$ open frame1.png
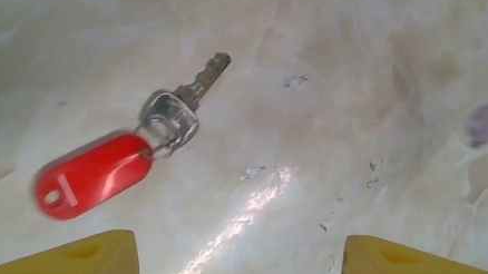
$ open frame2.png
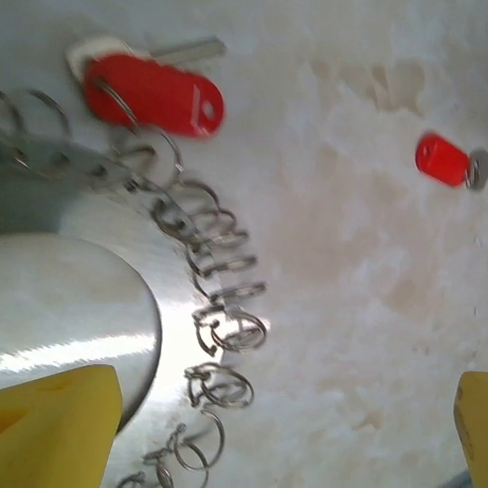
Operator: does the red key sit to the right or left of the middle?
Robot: left
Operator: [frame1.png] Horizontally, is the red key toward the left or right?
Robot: left
